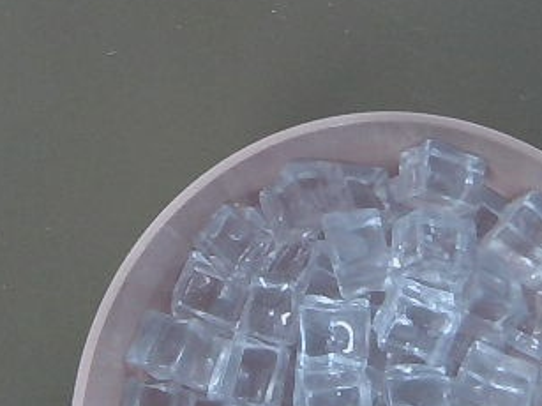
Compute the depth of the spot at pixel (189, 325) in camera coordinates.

about 29.1 centimetres

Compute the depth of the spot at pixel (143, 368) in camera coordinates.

about 28.9 centimetres

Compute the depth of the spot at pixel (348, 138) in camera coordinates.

about 27.8 centimetres

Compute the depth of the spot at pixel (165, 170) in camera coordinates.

about 35.3 centimetres

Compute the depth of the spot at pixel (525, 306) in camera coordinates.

about 29.2 centimetres

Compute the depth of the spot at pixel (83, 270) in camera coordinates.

about 35.2 centimetres

